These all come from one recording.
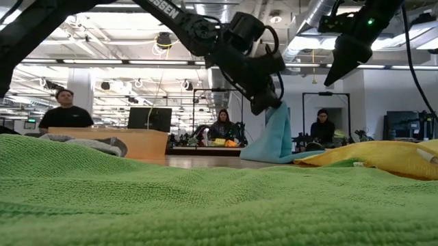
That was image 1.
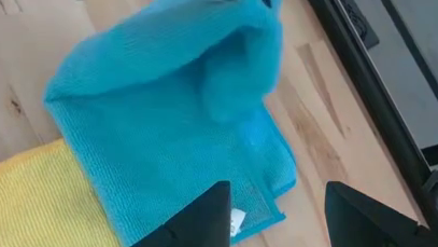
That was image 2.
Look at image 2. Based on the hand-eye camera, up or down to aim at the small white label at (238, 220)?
To line up on the small white label at (238, 220), the camera view shows the gripper should go down.
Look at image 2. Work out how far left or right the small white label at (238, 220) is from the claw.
The lateral offset of the small white label at (238, 220) from the gripper fingertips is 0.7 inches to the left.
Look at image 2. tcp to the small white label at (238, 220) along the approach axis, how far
Along where the gripper points, the separation between its tips and the small white label at (238, 220) is 5.3 inches.
